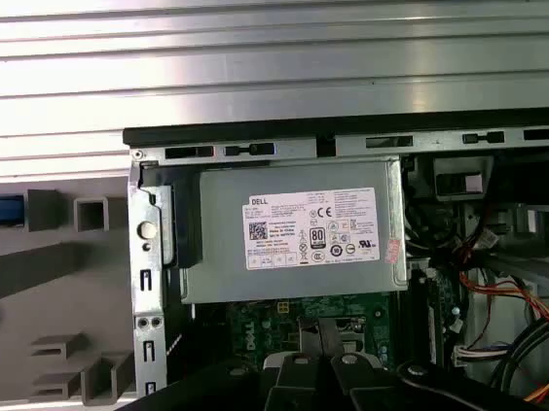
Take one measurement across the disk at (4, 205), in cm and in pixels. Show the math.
Real span ≈ 2.5 cm
Edge pixels: (4, 195), (4, 225)
Span in pixels = 225 - 195 = 30 px
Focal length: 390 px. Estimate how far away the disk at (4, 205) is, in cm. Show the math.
Depth = focal length * real span / span in pixels = 390 * 2.5 / 30 = 32.5 cm
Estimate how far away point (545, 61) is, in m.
0.391
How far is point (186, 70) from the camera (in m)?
0.384
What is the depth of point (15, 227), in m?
0.334
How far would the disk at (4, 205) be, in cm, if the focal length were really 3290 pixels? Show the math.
Depth = focal length * real span / span in pixels = 3290 * 2.5 / 30 = 274.2 cm
